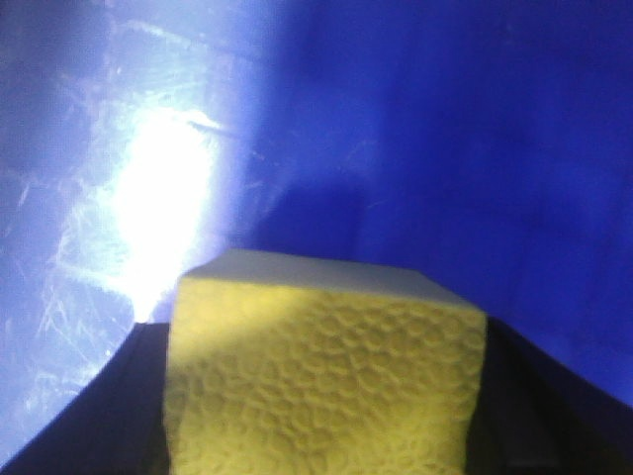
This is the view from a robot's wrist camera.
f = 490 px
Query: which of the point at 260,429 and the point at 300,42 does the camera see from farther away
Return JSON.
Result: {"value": "point at 300,42"}
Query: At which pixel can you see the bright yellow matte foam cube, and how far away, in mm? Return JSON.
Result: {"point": [326, 380], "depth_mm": 84}
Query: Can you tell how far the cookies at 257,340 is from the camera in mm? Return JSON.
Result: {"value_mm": null}
